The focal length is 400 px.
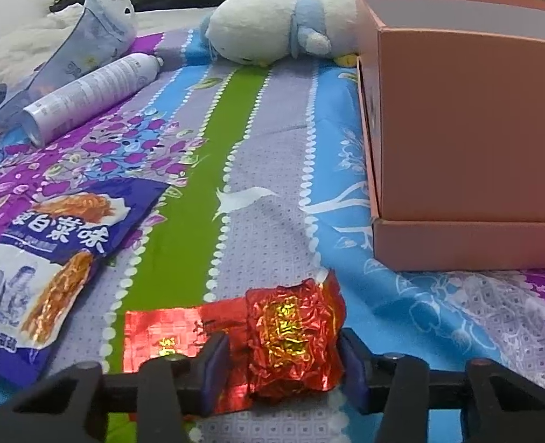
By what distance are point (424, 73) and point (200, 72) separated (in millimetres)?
457

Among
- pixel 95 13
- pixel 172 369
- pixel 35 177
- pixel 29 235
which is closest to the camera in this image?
pixel 172 369

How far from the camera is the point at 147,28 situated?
2.183 feet

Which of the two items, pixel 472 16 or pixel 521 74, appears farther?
pixel 472 16

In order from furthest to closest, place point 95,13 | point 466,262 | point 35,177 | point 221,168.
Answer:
point 95,13 → point 35,177 → point 221,168 → point 466,262

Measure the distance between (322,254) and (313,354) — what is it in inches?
3.35

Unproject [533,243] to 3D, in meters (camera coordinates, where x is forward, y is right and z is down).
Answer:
(0.169, 0.130, 0.009)

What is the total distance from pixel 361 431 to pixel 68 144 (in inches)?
16.52

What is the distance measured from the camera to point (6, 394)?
0.518ft

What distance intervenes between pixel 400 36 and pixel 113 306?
18.5 cm

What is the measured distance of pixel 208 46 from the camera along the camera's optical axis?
21.92 inches

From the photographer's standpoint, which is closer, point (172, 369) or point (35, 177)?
point (172, 369)

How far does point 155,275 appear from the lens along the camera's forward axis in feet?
0.705

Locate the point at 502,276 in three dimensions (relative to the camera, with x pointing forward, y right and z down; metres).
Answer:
(0.175, 0.115, 0.026)

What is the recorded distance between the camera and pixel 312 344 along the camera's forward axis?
0.130 m

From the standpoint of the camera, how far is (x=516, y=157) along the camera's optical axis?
149mm

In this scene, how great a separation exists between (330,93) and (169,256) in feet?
0.862

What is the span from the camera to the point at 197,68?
0.555 meters

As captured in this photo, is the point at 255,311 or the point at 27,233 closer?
the point at 255,311

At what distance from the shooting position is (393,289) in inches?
6.78

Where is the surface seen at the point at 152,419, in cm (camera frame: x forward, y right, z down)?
(6.5, -2.2, 3.6)

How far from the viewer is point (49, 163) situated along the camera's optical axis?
36.8 cm

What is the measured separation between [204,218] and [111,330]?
97 mm
